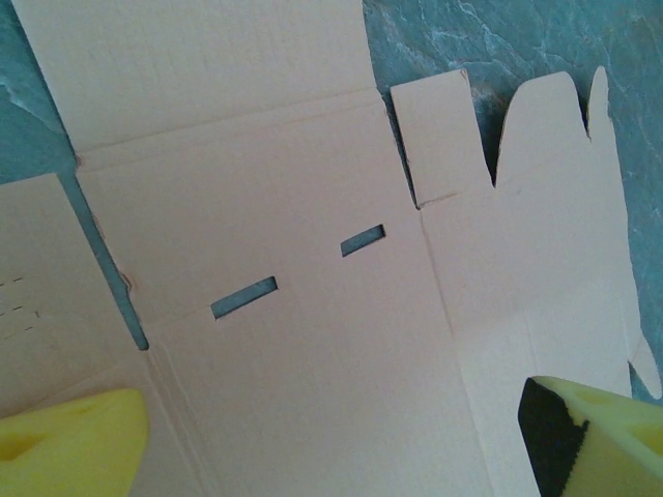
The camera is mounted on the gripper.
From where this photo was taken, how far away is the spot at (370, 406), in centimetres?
~14 cm
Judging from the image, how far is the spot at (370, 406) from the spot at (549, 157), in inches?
~6 in
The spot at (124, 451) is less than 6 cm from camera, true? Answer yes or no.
no
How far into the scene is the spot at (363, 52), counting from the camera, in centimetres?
~14 cm
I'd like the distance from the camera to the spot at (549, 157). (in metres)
~0.20 m
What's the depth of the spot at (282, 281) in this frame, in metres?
~0.12 m
